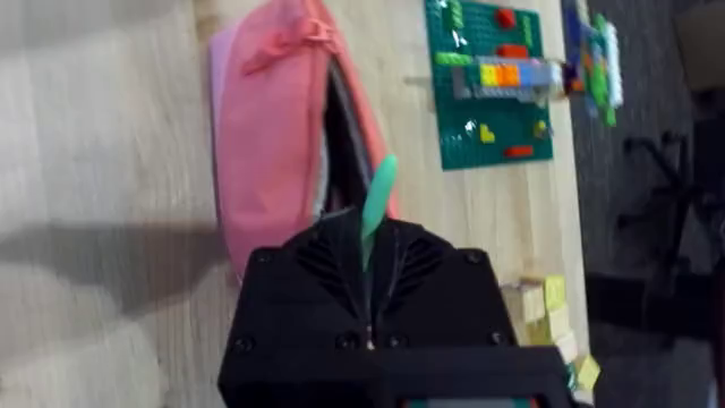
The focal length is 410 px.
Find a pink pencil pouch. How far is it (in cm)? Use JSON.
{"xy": [298, 142], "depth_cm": 22.5}
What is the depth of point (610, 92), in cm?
34.9
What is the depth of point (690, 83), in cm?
252.3
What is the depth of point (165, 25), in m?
0.27
